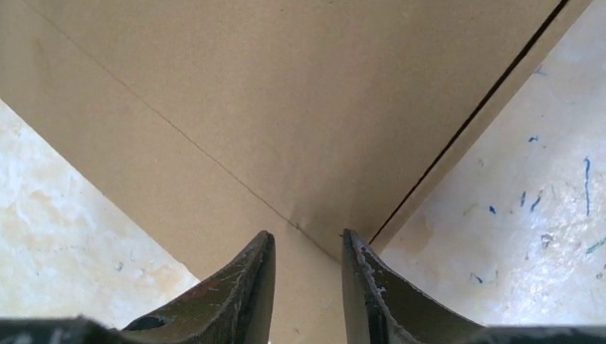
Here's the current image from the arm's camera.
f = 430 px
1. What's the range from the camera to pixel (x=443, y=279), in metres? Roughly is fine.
Around 0.20 metres.
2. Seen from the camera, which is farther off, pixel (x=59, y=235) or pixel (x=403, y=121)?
Pixel (x=59, y=235), it's more distant.
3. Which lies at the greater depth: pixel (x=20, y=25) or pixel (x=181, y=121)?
That would be pixel (x=20, y=25).
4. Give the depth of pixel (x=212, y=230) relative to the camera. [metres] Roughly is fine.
Pixel (x=212, y=230) sits about 0.18 metres away.
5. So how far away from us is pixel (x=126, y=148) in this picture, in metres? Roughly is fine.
Its depth is about 0.19 metres.
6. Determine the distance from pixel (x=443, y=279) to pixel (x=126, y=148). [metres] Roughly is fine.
My estimate is 0.16 metres.
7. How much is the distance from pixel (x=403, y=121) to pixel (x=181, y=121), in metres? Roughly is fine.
Around 0.09 metres.
